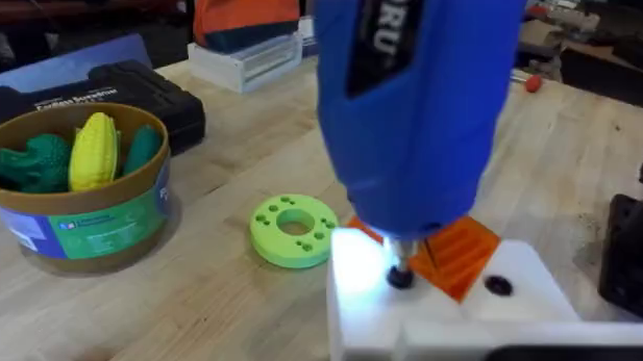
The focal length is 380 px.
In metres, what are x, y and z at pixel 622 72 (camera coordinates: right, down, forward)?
(1.147, -0.412, 1.471)

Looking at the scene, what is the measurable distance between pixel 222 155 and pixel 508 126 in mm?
463

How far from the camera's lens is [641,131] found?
2.211ft

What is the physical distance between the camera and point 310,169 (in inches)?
18.69

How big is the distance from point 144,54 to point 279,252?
1.58m

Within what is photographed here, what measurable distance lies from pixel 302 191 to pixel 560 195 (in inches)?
13.12

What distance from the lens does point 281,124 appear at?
555mm

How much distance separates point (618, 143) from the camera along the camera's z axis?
24.71 inches

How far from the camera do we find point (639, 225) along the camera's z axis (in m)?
0.38

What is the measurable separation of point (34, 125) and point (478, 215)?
457mm

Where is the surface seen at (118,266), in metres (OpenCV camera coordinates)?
(-0.177, 0.075, 0.326)

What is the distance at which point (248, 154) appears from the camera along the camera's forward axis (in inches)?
19.14

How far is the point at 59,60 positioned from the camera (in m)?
1.33

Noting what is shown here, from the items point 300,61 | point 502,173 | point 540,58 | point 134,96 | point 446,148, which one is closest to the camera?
point 446,148

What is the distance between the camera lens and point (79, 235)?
0.28 metres

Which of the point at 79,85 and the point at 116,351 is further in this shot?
the point at 79,85

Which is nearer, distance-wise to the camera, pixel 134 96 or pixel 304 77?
pixel 134 96

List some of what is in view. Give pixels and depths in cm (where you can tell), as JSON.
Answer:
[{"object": "flat lime-green ring disc", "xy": [294, 230]}, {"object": "round bucket", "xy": [83, 208], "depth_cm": 26.7}, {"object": "small white angular printed holder", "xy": [443, 309]}, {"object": "yellow corn cob", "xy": [94, 151], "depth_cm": 30.2}]
